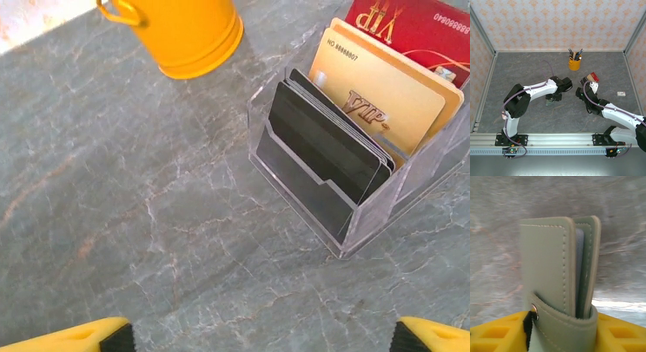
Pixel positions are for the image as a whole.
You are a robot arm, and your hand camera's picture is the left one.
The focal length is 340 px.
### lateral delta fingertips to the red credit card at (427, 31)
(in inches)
Right by 3.3in.

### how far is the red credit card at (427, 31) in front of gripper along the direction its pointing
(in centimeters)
Approximately 12.6cm.

